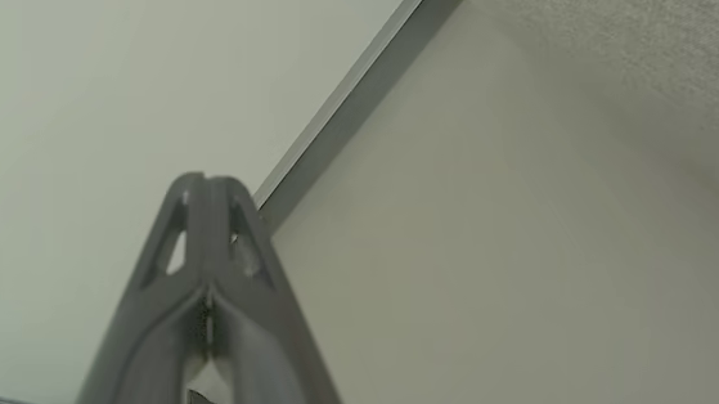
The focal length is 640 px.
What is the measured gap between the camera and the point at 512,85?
0.68 meters

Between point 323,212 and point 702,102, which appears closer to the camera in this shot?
point 702,102

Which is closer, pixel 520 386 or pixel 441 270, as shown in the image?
pixel 520 386

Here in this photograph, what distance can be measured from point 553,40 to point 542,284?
1.020 ft

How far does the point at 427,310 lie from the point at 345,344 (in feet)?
0.36

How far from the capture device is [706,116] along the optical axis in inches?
10.00

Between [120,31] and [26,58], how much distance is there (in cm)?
9.9

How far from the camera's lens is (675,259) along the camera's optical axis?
529 millimetres

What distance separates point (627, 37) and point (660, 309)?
1.031ft

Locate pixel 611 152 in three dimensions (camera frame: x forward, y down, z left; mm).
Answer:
(586, -43, -200)

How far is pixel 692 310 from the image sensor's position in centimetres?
51.0

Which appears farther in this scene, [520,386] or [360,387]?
[360,387]

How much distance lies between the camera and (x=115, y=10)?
22.77 inches

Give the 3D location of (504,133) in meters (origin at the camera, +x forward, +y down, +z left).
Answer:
(0.664, -0.068, -0.135)

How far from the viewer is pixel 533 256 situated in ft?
1.98

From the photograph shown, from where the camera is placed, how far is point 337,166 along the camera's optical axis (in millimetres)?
825

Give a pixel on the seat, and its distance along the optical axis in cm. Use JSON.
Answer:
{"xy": [714, 28], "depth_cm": 22.1}

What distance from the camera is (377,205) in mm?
753
